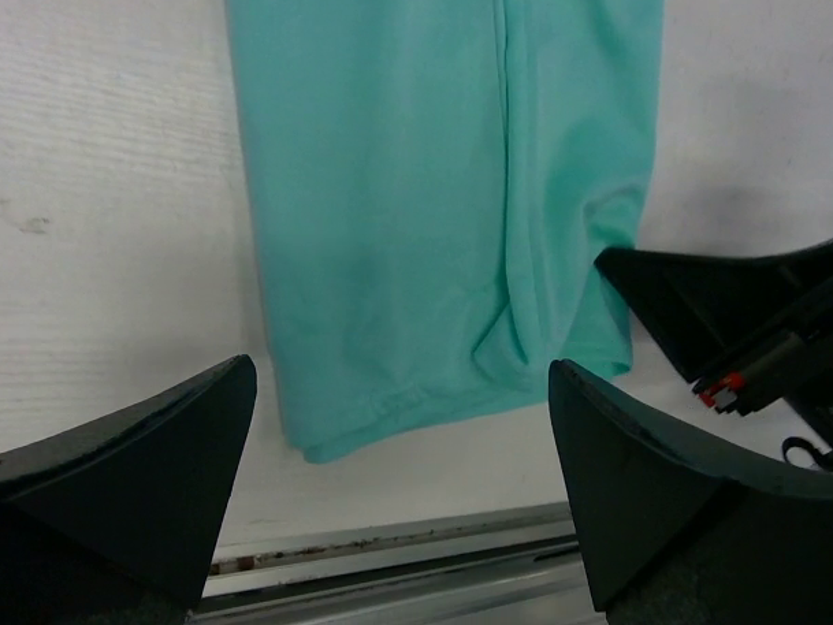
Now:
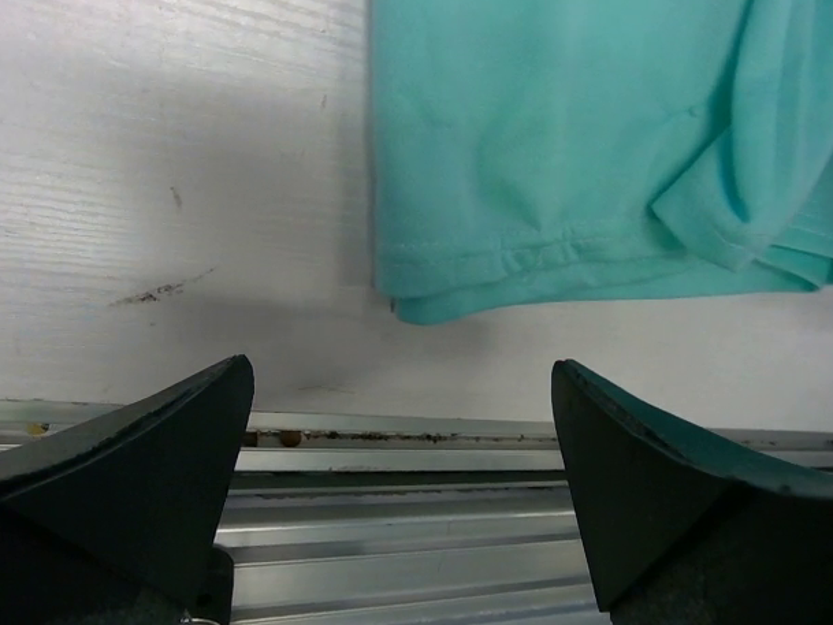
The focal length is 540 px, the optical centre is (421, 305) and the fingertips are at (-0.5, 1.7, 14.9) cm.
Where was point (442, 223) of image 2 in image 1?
[326, 394]
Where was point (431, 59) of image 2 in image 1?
[302, 293]
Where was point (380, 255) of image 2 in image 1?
[287, 421]
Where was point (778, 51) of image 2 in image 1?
[527, 254]
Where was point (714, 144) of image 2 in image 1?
[505, 310]
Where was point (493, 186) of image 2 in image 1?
[358, 361]
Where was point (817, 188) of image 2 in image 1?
[573, 330]
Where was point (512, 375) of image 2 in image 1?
[401, 488]
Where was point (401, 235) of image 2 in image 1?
[299, 407]
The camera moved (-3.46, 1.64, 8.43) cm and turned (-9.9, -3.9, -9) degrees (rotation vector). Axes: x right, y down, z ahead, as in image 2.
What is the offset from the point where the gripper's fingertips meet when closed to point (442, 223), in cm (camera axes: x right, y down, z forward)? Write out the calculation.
In image 1: (326, 394)
Lens distortion: small
Without the rotation = (326, 394) rotated by (9.9, 3.9, 9) degrees = (359, 287)
Parallax in x = 359 - 442 = -83 px
Pixels from centre = 359 - 421 = -62 px
Depth = (focal length · move right - pixels from centre · move ahead) / parallax = (540 · (-3.46) - (-62) · 8.43) / (-83) = (-1868.4 - (-522.66)) / (-83) = -1345.74 / (-83) = 16.2 cm
Right of the camera = (x - centre x) · depth / focal length = (442 - 421) · 16.2 / 540 = 0.6 cm
Down from the camera = (y - centre y) · depth / focal length = (223 - 305) · 16.2 / 540 = -2.5 cm
From the fingertips = (right, down, depth) - fingertips = (0.6, -2.5, 16.2) - (-0.5, 1.7, 14.9) = (1.1, -4.2, 1.3) cm
Is that point where the fingertips would close? no
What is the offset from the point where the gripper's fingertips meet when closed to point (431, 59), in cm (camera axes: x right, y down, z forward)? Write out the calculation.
In image 1: (302, 293)
Lens distortion: small
Without the rotation = (302, 293) rotated by (9.9, 3.9, 9) degrees = (349, 183)
Parallax in y = 183 - 59 = 124 px
Pixels from centre = 183 - 305 = -122 px
Depth = (focal length · move down - pixels from centre · move ahead) / parallax = (540 · 1.64 - (-122) · 8.43) / 124 = (885.6 - (-1028.46)) / 124 = 1914.06 / 124 = 15.4 cm
Right of the camera = (x - centre x) · depth / focal length = (431 - 421) · 15.4 / 540 = 0.3 cm
Down from the camera = (y - centre y) · depth / focal length = (59 - 305) · 15.4 / 540 = -7.0 cm
From the fingertips = (right, down, depth) - fingertips = (0.3, -7.0, 15.4) - (-0.5, 1.7, 14.9) = (0.8, -8.7, 0.5) cm
Is that point where the fingertips would close? no
